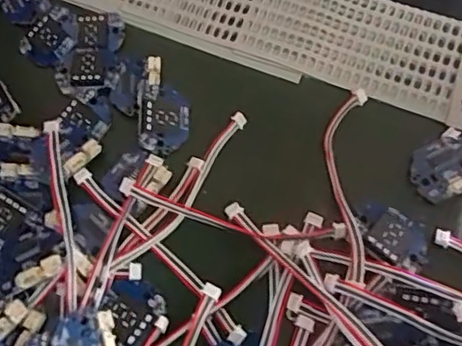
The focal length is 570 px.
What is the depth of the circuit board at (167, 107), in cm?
24.5
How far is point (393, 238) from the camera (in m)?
0.21
